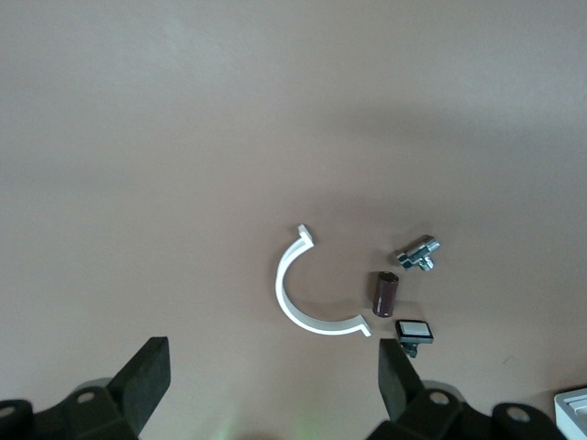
If you stood beside the camera facing the same way as the lens, which side is the metal fitting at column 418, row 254 on, right or left? right
Seen through the front of a slide of this image, which side holds the brown cylinder at column 388, row 281, right or left? right
